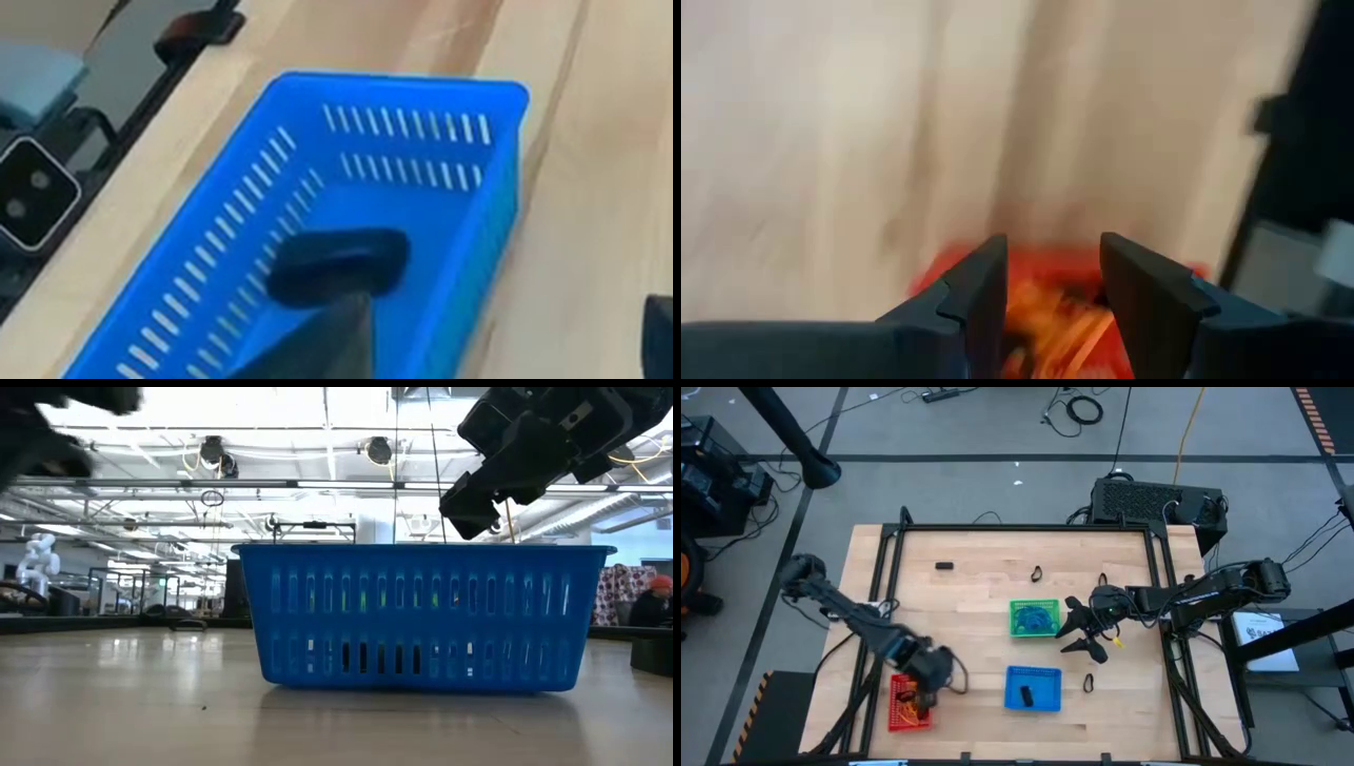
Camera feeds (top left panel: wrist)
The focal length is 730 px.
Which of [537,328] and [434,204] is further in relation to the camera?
[434,204]

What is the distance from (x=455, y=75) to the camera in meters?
0.358

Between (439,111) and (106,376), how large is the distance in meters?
0.148

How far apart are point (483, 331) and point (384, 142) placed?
9.0cm

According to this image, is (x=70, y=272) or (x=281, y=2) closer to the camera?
(x=70, y=272)

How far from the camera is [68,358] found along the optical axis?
1.076 feet

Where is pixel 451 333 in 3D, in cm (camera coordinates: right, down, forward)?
(3.8, 4.6, 23.0)

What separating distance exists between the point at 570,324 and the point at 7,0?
2.217m

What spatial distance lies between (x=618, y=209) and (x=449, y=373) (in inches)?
3.71

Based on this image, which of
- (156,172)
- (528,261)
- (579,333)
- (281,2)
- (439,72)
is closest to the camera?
(579,333)

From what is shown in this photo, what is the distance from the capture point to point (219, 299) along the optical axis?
0.284 metres

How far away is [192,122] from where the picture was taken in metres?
0.414

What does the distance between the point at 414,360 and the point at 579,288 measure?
88mm

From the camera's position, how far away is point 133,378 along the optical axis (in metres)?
0.256

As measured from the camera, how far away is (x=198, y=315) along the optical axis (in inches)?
10.90

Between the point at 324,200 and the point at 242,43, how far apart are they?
16.3 cm

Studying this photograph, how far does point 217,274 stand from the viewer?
0.283m

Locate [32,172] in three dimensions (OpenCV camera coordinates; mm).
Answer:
(-142, -8, 368)

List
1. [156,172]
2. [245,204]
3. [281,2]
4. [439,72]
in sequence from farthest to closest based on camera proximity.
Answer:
1. [281,2]
2. [156,172]
3. [439,72]
4. [245,204]

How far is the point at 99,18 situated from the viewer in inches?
96.72

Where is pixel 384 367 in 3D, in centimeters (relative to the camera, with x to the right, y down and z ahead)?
(1.8, 6.4, 26.2)

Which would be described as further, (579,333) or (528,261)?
(528,261)

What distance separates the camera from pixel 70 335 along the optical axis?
1.105 feet
